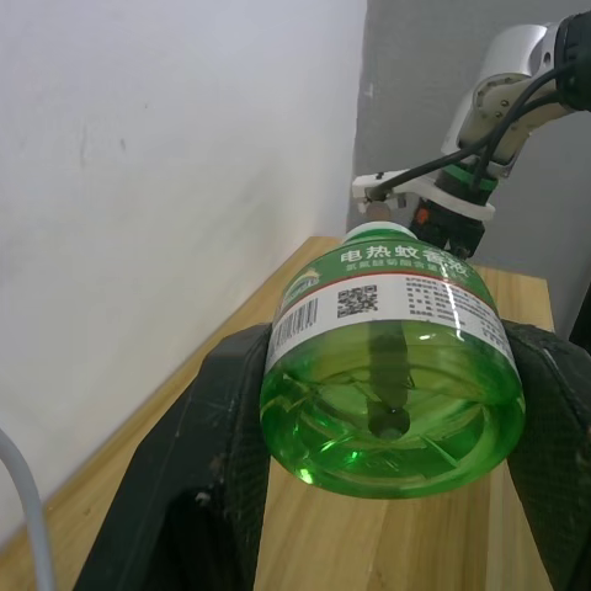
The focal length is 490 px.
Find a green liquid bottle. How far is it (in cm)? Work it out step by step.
Pixel: (393, 393)
Edge pixels: (267, 360), (512, 360)
Size in the image = 512 - 267 = 245 px
Physical size ≈ 3.8 cm
Depth = focal length × physical size / size in the image = 490 × 3.8 / 245 = 7.6 cm
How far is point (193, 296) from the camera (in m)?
0.371
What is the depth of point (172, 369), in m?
0.364
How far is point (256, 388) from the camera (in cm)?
7.6
